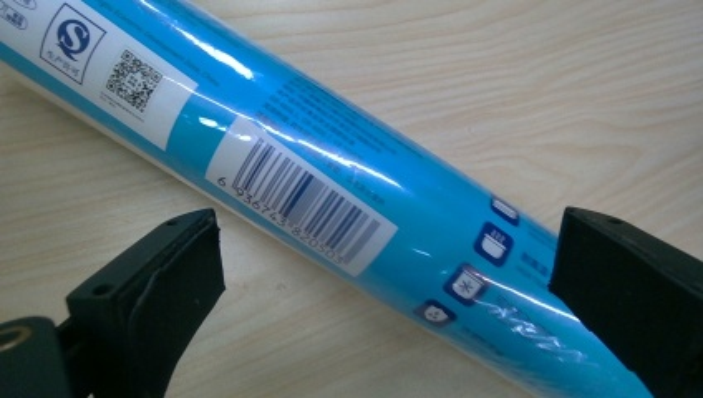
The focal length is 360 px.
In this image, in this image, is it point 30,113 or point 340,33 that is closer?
point 30,113

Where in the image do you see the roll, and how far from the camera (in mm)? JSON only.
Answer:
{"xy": [349, 166], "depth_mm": 118}

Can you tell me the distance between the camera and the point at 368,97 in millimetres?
191

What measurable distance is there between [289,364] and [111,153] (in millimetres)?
119

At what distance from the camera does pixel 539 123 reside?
0.691 feet

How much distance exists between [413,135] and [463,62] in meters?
0.060

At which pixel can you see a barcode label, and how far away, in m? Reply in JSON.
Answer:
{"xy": [302, 198], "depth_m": 0.119}

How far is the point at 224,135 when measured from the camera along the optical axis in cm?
11.7

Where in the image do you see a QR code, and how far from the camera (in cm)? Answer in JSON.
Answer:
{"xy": [133, 80], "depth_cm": 11.7}

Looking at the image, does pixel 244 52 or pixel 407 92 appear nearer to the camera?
pixel 244 52

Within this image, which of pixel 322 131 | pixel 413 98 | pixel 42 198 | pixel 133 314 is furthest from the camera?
pixel 413 98

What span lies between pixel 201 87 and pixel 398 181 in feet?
0.235

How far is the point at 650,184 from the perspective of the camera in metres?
0.217

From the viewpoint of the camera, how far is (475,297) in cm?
12.3

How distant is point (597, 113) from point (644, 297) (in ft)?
0.645

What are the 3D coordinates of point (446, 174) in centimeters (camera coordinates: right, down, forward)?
(3.4, -0.9, 13.0)

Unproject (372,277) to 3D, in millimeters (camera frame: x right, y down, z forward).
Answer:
(7, 28, 127)

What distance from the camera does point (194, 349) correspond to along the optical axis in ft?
0.469

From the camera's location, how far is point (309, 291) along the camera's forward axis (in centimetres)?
15.9

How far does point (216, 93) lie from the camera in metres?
0.117
